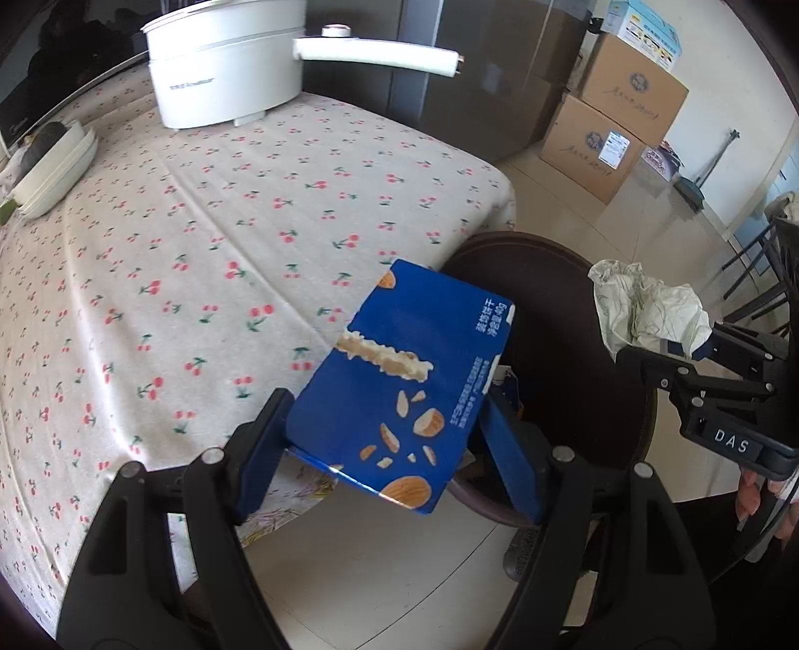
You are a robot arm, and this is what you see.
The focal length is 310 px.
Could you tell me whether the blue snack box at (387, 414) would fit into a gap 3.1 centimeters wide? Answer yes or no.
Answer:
No.
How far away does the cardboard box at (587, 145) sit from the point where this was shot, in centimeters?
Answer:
77.0
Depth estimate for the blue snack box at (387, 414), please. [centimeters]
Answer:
9.7
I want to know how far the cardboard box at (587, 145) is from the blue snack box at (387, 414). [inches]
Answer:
45.0
